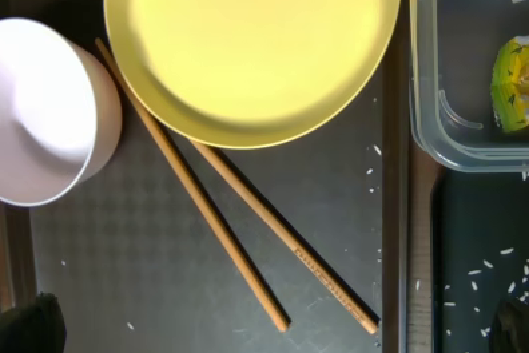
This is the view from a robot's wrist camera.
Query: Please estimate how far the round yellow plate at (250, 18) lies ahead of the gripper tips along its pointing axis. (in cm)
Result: 22.1 cm
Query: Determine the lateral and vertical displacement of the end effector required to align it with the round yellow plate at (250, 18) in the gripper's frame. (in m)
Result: 0.015 m left / 0.048 m up
